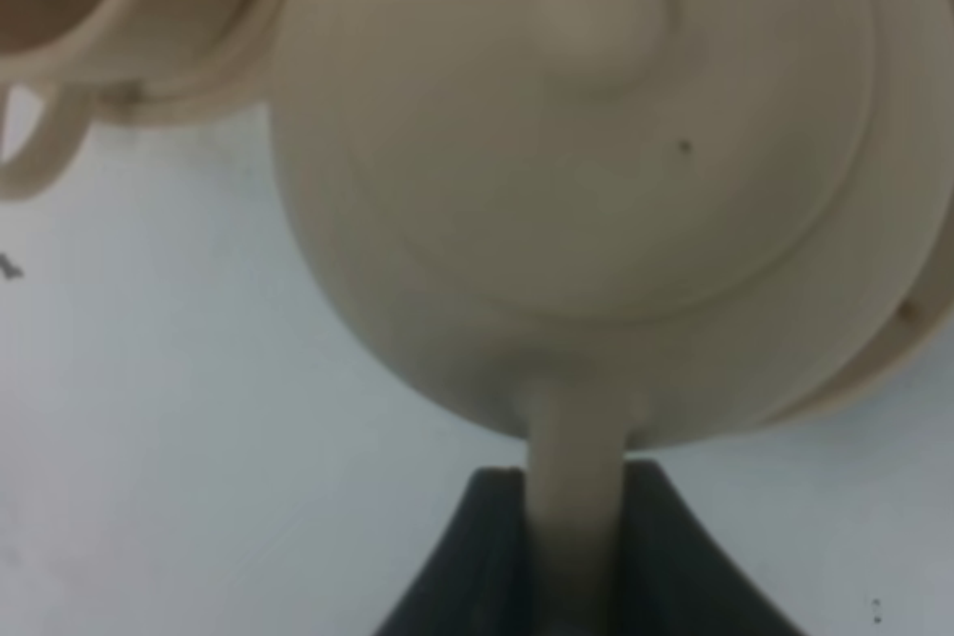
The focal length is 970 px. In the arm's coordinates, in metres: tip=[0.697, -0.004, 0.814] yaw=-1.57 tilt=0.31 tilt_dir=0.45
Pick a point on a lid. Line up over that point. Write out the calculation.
Lid: pixel (586, 104)
Spot straight below the gripper: (555, 514)
Error right in the image ≈ 0.003 m
Error up in the image ≈ 0.050 m
Image right, in the arm's axes = (cos(yaw), sin(yaw)) = (cos(-1.57), sin(-1.57)) = (0.001, -1.000)
Image up, in the arm's axes = (-sin(yaw), cos(yaw)) = (1.000, 0.001)
Move = error right · image right + error up · image up = 0.003 · (0.001, -1.000) + 0.050 · (1.000, 0.001) = (0.050, -0.003) m
Target = tip + move = (0.697, -0.004) + (0.050, -0.003) = (0.747, -0.007) m
Length of the move = √(0.050² + (-0.003)²) = 0.050 m
Lined up before moving (within 0.02 m)? 0.050 ≥ 0.02, so no
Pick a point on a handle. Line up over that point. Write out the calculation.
Handle: pixel (30, 172)
Spot straight below the gripper: (555, 514)
Error right in the image ≈ -0.088 m
Error up in the image ≈ 0.041 m
Image right, in the arm's axes = (cos(yaw), sin(yaw)) = (cos(-1.57), sin(-1.57)) = (0.001, -1.000)
Image up, in the arm's axes = (-sin(yaw), cos(yaw)) = (1.000, 0.001)
Move = error right · image right + error up · image up = -0.088 · (0.001, -1.000) + 0.041 · (1.000, 0.001) = (0.041, 0.088) m
Target = tip + move = (0.697, -0.004) + (0.041, 0.088) = (0.738, 0.084) m
Length of the move = √(0.041² + 0.088²) = 0.097 m
Lined up before moving (within 0.02 m)? 0.097 ≥ 0.02, so no
